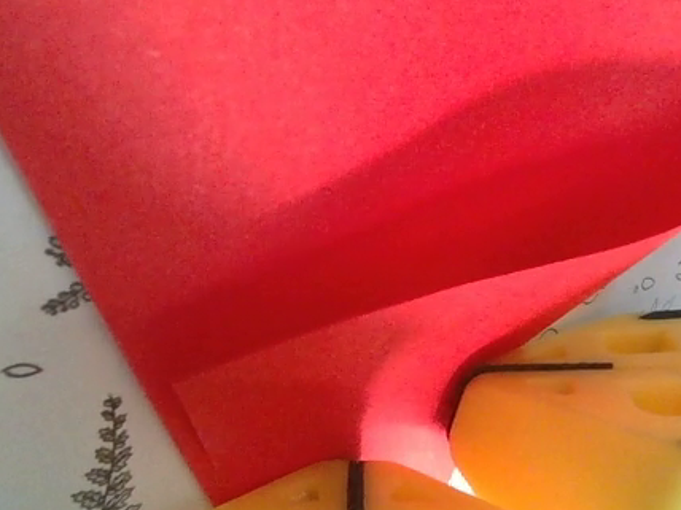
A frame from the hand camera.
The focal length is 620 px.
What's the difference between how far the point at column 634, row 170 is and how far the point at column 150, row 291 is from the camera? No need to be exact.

about 31 millimeters

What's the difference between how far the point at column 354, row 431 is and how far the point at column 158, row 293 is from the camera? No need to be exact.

about 25 millimeters

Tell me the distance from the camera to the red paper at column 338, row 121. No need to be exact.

about 68 millimeters

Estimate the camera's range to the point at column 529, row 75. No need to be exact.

about 79 millimeters

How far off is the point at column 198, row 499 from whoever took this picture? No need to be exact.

about 79 millimeters

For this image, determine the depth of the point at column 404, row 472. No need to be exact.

about 84 millimeters

